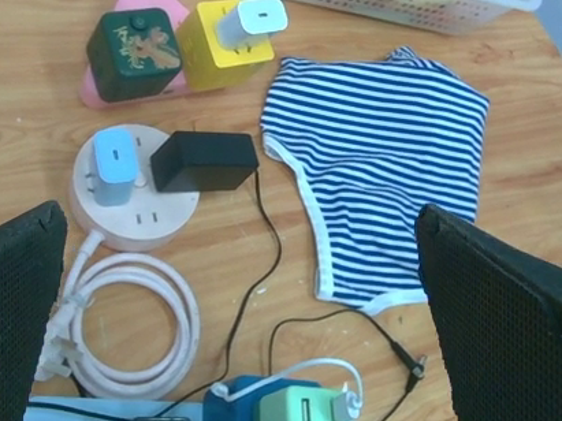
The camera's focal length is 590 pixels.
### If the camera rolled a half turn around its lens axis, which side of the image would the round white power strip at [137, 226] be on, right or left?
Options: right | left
right

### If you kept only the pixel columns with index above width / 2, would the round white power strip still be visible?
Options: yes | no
no

